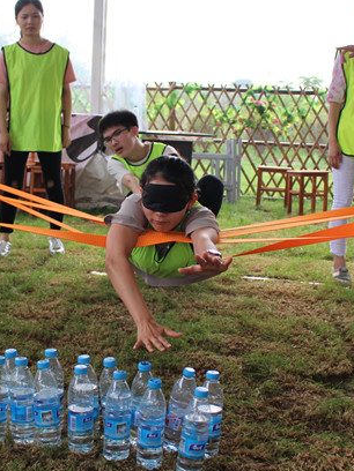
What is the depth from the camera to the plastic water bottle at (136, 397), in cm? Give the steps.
Opposite edges: (150, 362), (130, 443)
Real size across the view ~ 21.7 cm
Size in pixels = sqrt((150 - 130)**2 + (443 - 362)**2) = 83 px
Focal length ~ 580 px
Distance from the camera = focal length * real size / size in pixels = 580 * 21.7 / 83 = 151.6 cm
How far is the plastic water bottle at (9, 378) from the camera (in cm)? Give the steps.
Opposite edges: (8, 348), (8, 416)
Real size across the view ~ 17.9 cm
Size in pixels = 416 - 348 = 68 px
Distance from the camera = focal length * real size / size in pixels = 580 * 17.9 / 68 = 152.7 cm
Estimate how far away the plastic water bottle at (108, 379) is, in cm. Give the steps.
Opposite edges: (112, 356), (100, 409)
Real size across the view ~ 14.8 cm
Size in pixels = sqrt((112 - 100)**2 + (409 - 356)**2) = 54 px
Distance from the camera = focal length * real size / size in pixels = 580 * 14.8 / 54 = 159.0 cm
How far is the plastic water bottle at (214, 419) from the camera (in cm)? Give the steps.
Opposite edges: (213, 369), (216, 455)
Real size across the view ~ 20.6 cm
Size in pixels = sqrt((216 - 213)**2 + (455 - 369)**2) = 86 px
Distance from the camera = focal length * real size / size in pixels = 580 * 20.6 / 86 = 138.9 cm
